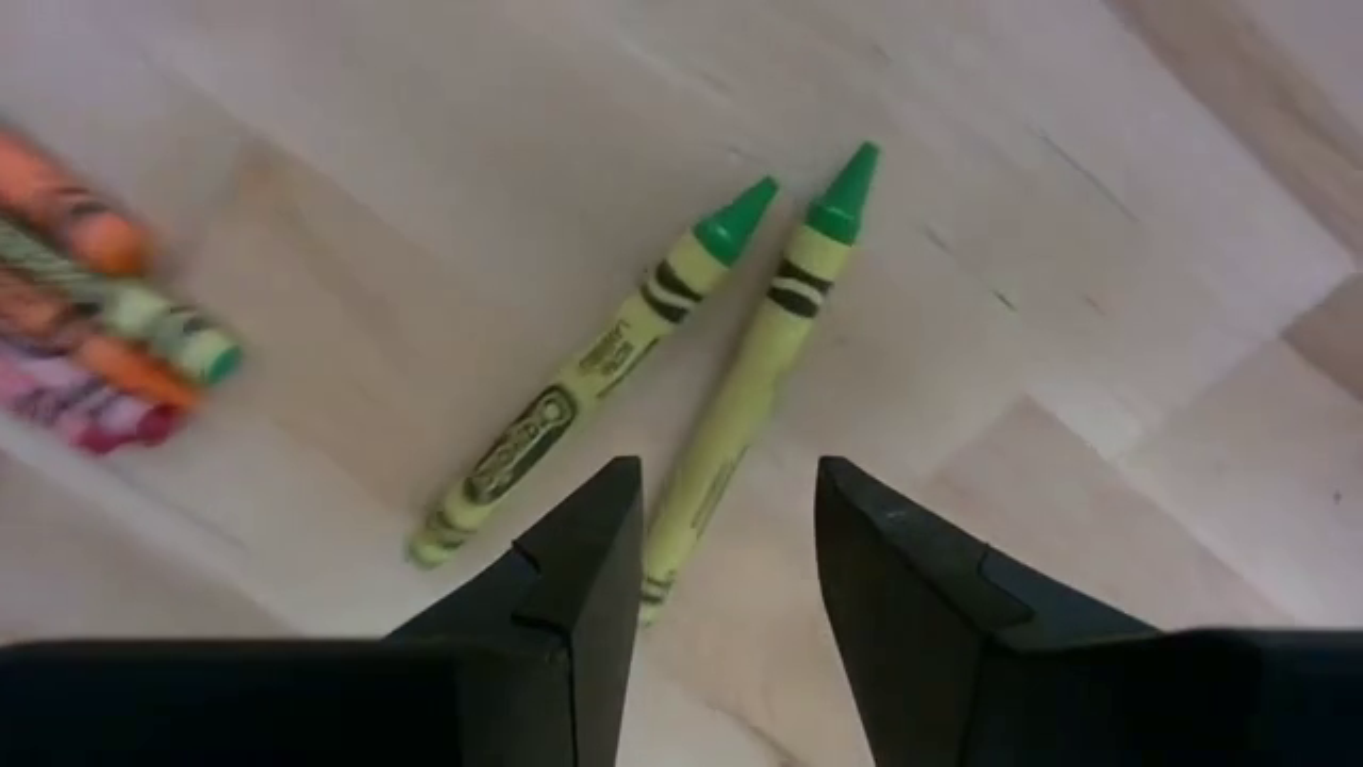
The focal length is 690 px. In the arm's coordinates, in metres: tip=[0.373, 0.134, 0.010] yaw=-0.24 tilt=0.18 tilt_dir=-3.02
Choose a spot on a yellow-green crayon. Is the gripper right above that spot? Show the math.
Yellow-green crayon: pixel (825, 237)
Where the gripper would land: (747, 467)
Gap right in the image ~ 0.009 m
Gap up in the image ~ 0.039 m
Image right, in the arm's axes = (cos(yaw), sin(yaw)) = (cos(-0.24), sin(-0.24)) = (0.971, -0.238)
Image up, in the arm's axes = (-sin(yaw), cos(yaw)) = (0.238, 0.971)
Move = gap right * image right + gap up * image up = 0.009 * (0.971, -0.238) + 0.039 * (0.238, 0.971) = (0.018, 0.036) m
Target = tip + move = (0.373, 0.134) + (0.018, 0.036) = (0.391, 0.170) m
Length of the move = sqrt(0.018**2 + 0.036**2) = 0.040 m
Lined up (within 0.02 m)? 0.040 >= 0.02, so no
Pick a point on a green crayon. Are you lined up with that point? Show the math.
Green crayon: pixel (139, 316)
Where the gripper would land: (747, 467)
Gap right in the image ~ -0.102 m
Gap up in the image ~ 0.024 m
Image right, in the arm's axes = (cos(yaw), sin(yaw)) = (cos(-0.24), sin(-0.24)) = (0.971, -0.238)
Image up, in the arm's axes = (-sin(yaw), cos(yaw)) = (0.238, 0.971)
Move = gap right * image right + gap up * image up = -0.102 * (0.971, -0.238) + 0.024 * (0.238, 0.971) = (-0.093, 0.048) m
Target = tip + move = (0.373, 0.134) + (-0.093, 0.048) = (0.280, 0.182) m
Length of the move = sqrt((-0.093)**2 + 0.048**2) = 0.105 m
Lined up (within 0.02 m)? 0.105 >= 0.02, so no
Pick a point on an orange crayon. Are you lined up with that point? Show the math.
Orange crayon: pixel (50, 201)
Where the gripper would land: (747, 467)
Gap right in the image ~ -0.111 m
Gap up in the image ~ 0.042 m
Image right, in the arm's axes = (cos(yaw), sin(yaw)) = (cos(-0.24), sin(-0.24)) = (0.971, -0.238)
Image up, in the arm's axes = (-sin(yaw), cos(yaw)) = (0.238, 0.971)
Move = gap right * image right + gap up * image up = -0.111 * (0.971, -0.238) + 0.042 * (0.238, 0.971) = (-0.098, 0.067) m
Target = tip + move = (0.373, 0.134) + (-0.098, 0.067) = (0.275, 0.201) m
Length of the move = sqrt((-0.098)**2 + 0.067**2) = 0.119 m
Lined up (within 0.02 m)? 0.119 >= 0.02, so no
